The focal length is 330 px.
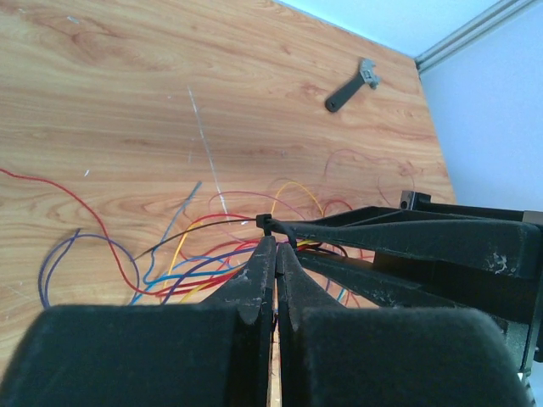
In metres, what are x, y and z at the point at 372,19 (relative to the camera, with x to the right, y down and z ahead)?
(0.188, -0.367, 0.641)

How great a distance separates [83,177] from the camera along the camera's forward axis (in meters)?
0.30

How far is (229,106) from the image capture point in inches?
16.26

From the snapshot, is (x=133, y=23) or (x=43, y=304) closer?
(x=43, y=304)

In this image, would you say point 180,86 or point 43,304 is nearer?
point 43,304

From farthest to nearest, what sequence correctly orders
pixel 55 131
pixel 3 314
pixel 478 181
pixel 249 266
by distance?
pixel 478 181 → pixel 55 131 → pixel 3 314 → pixel 249 266

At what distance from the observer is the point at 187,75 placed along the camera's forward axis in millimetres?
389

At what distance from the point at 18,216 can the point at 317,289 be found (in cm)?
27.6

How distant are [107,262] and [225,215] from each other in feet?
0.42

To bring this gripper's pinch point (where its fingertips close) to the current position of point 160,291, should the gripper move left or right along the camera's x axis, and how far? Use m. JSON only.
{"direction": "left", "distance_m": 0.107}

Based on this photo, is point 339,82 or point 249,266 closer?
point 249,266

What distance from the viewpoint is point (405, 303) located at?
0.15m

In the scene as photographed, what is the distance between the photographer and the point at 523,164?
649 mm

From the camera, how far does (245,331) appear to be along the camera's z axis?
4.2 centimetres

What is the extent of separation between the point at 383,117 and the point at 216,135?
0.36 meters

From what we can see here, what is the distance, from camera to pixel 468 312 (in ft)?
0.12

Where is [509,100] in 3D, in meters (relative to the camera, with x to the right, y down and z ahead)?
(0.475, -0.216, 0.667)

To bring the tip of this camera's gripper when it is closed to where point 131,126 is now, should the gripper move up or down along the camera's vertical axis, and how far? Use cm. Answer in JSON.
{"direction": "up", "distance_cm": 9.9}

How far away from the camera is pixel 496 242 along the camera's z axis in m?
0.13

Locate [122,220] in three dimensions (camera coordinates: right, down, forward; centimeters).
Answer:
(-14.3, 1.3, 30.6)

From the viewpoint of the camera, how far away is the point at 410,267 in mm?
158

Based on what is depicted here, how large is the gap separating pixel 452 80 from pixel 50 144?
0.80 metres

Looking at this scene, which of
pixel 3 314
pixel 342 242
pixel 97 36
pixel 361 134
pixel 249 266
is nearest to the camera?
pixel 249 266

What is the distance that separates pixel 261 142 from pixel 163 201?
0.15 m

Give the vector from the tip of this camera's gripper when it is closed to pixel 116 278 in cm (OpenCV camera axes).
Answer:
(-14.0, 4.5, 14.0)

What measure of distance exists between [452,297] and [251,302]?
10.6cm

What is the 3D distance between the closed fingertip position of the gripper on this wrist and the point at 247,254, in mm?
228
